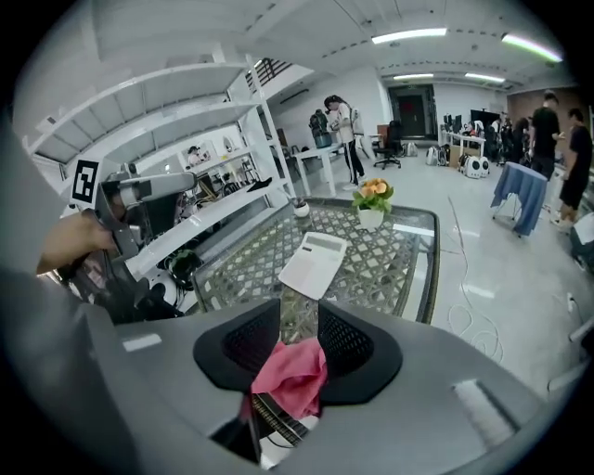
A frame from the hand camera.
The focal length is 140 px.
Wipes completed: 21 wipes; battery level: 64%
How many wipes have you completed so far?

21 wipes

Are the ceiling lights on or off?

On

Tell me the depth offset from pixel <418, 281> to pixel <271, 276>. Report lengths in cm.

About 13.9 centimeters.

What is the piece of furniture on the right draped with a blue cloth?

A small table

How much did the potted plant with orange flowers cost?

Can't tell from the photo

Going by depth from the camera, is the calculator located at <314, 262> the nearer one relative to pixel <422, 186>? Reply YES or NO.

YES.

